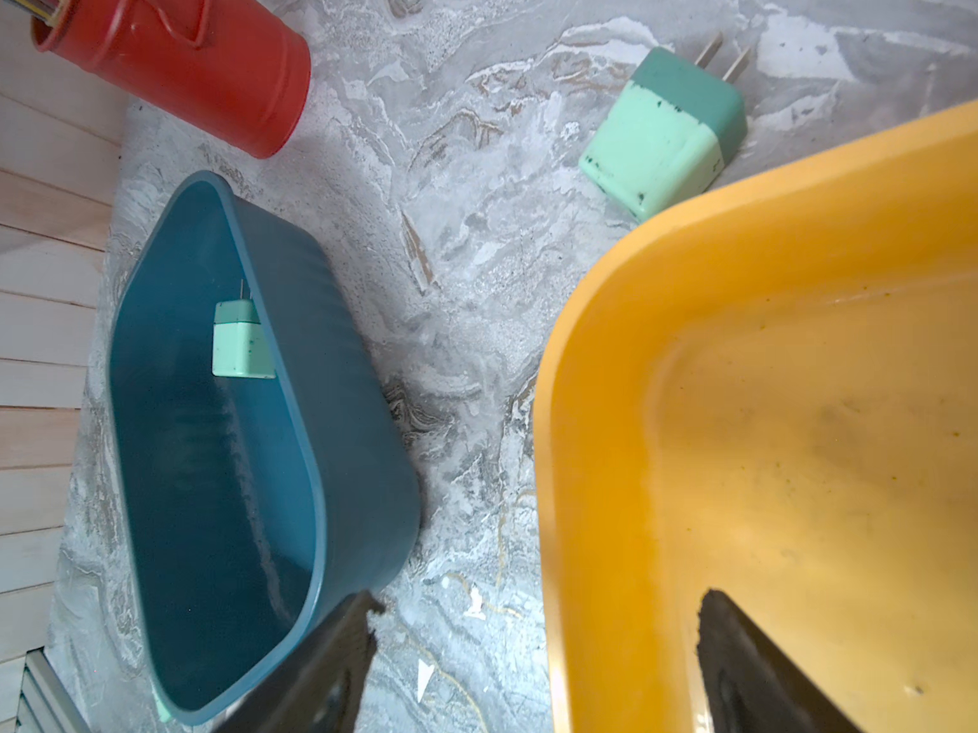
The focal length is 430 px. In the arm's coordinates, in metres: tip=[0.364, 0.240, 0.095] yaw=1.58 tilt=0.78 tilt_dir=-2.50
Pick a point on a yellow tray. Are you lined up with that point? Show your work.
Yellow tray: at (856, 382)
Where the gripper would land, going straight down: (614, 572)
Error right in the image: about 0.068 m
Error up in the image: about 0.054 m
Image right, in the arm's axes = (cos(yaw), sin(yaw)) = (cos(1.58), sin(1.58)) = (-0.009, 1.000)
Image up, in the arm's axes = (-sin(yaw), cos(yaw)) = (-1.000, -0.009)
Move = error right * image right + error up * image up = 0.068 * (-0.009, 1.000) + 0.054 * (-1.000, -0.009) = (-0.055, 0.068) m
New position = tip + move = (0.364, 0.240) + (-0.055, 0.068) = (0.309, 0.308) m
Length of the move = sqrt((-0.055)^2 + 0.068^2) = 0.087 m
Lined up (within 0.02 m)? 0.087 >= 0.02, so no
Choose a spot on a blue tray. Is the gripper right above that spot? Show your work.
Blue tray: at (271, 483)
Where the gripper would land, going straight down: (614, 572)
Error right in the image: about -0.247 m
Error up in the image: about 0.010 m
Image right, in the arm's axes = (cos(yaw), sin(yaw)) = (cos(1.58), sin(1.58)) = (-0.009, 1.000)
Image up, in the arm's axes = (-sin(yaw), cos(yaw)) = (-1.000, -0.009)
Move = error right * image right + error up * image up = -0.247 * (-0.009, 1.000) + 0.010 * (-1.000, -0.009) = (-0.008, -0.247) m
New position = tip + move = (0.364, 0.240) + (-0.008, -0.247) = (0.356, -0.007) m
Length of the move = sqrt((-0.008)^2 + (-0.247)^2) = 0.247 m
Lined up (within 0.02 m)? 0.247 >= 0.02, so no
